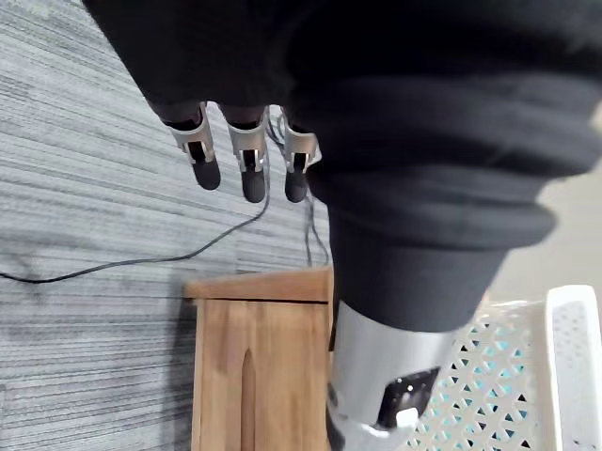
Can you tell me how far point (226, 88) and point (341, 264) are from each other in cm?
5.9

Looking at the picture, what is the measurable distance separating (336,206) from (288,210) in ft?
2.446

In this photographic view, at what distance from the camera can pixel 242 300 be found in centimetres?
40.3

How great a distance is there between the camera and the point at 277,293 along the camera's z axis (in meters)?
0.332

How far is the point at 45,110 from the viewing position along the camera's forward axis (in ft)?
1.626

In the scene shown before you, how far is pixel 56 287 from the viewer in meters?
0.473

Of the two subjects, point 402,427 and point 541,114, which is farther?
point 402,427

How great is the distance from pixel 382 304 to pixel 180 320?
61.4 cm

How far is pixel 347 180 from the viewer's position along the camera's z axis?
0.060 metres

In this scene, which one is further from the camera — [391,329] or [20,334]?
[20,334]

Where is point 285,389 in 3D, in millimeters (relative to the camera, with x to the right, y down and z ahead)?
(-25, 166, 306)

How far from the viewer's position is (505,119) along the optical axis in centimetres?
4.9

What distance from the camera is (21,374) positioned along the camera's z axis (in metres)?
0.433

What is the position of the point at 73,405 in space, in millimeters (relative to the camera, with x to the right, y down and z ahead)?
(-387, 281, 468)

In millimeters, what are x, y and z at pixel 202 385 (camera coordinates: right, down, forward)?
(-182, 260, 492)

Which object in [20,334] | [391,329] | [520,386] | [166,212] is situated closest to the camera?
[391,329]

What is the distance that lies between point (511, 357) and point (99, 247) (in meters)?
0.611

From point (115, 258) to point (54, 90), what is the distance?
318mm

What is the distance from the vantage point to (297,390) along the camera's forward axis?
0.948ft

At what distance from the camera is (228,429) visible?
40.3cm

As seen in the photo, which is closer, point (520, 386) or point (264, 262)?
point (520, 386)

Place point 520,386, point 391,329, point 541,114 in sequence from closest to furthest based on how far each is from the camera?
point 541,114, point 391,329, point 520,386

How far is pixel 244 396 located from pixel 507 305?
1.091 ft
